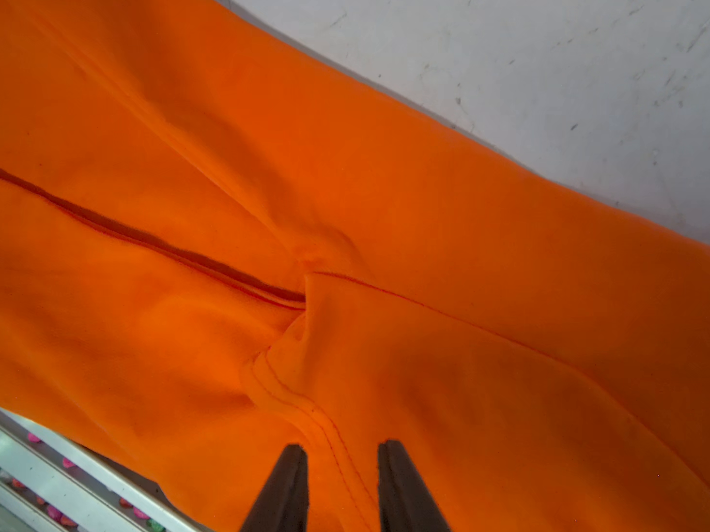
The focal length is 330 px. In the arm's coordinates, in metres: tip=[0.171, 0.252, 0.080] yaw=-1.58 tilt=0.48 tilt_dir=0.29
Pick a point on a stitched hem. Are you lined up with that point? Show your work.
Stitched hem: at (322, 418)
Going straight down, the gripper lands at: (358, 398)
Error right in the picture ≈ -0.016 m
Error up in the picture ≈ -0.009 m
Picture right, in the arm's axes = (cos(yaw), sin(yaw)) = (cos(-1.58), sin(-1.58)) = (-0.009, -1.000)
Picture up, in the arm's axes = (-sin(yaw), cos(yaw)) = (1.000, -0.009)
Move = error right × picture right + error up × picture up = -0.016 × (-0.009, -1.000) + (-0.009) × (1.000, -0.009) = (-0.009, 0.016) m
New position = tip + move = (0.171, 0.252) + (-0.009, 0.016) = (0.162, 0.268) m
Length of the move = √((-0.009)² + 0.016²) = 0.018 m
Lined up (within 0.02 m)? 0.018 < 0.02, so yes
